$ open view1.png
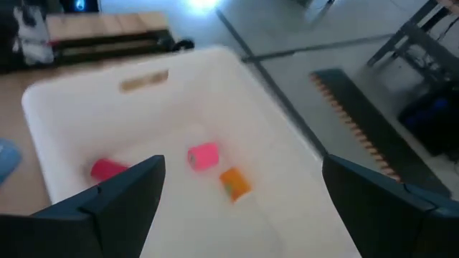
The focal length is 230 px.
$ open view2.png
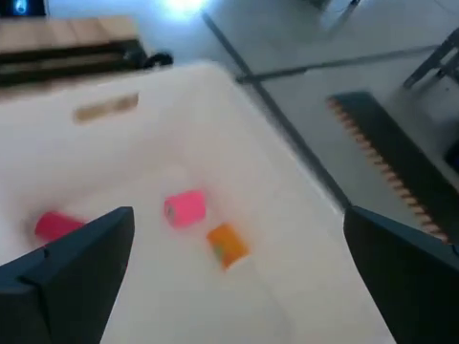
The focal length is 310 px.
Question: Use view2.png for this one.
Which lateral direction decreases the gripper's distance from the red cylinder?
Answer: Left

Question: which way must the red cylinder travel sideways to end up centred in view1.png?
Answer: Right

